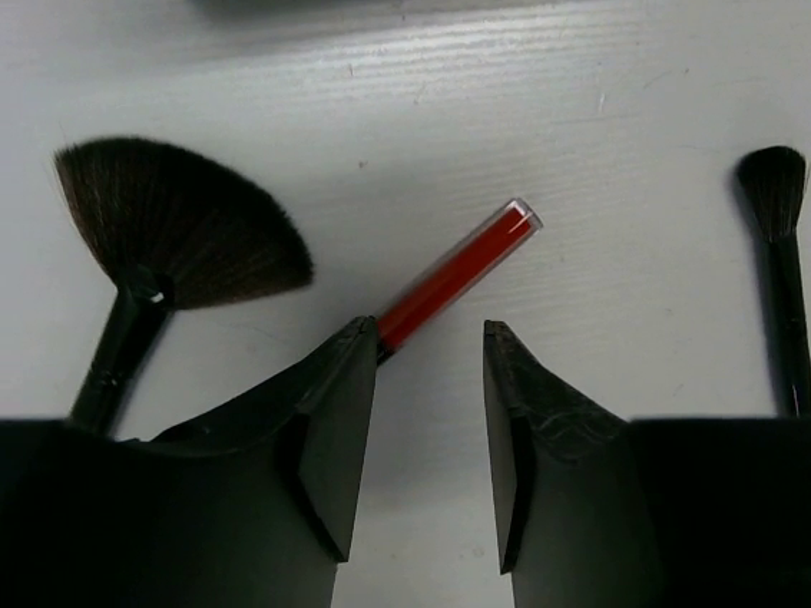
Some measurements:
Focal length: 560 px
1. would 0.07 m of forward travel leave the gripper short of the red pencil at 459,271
No
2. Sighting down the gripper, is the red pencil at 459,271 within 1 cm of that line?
No
